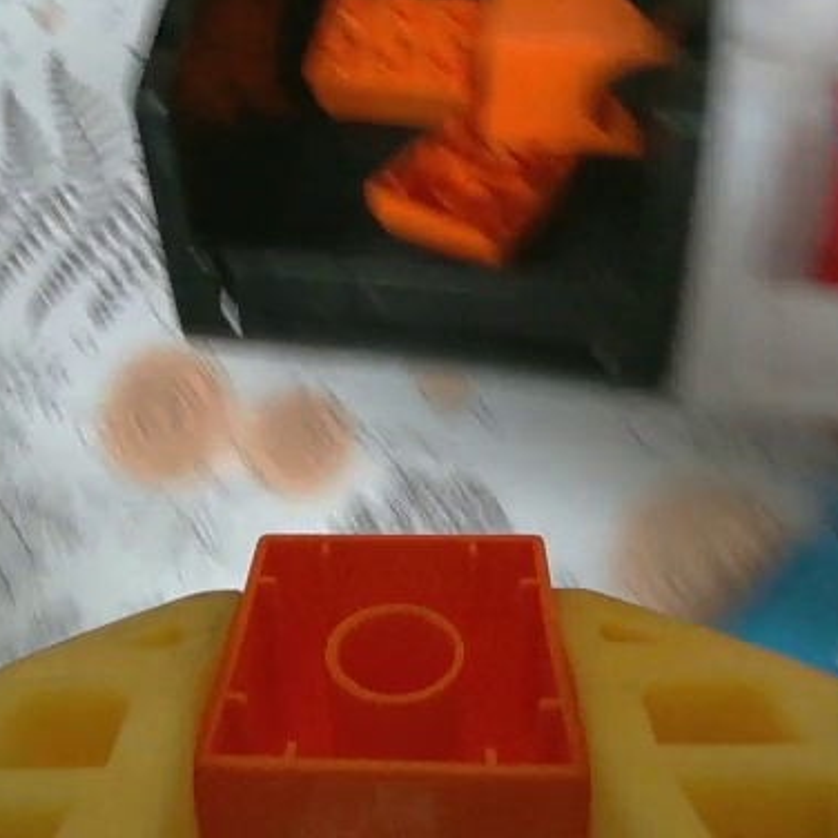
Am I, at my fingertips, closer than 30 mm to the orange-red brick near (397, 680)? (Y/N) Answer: Y
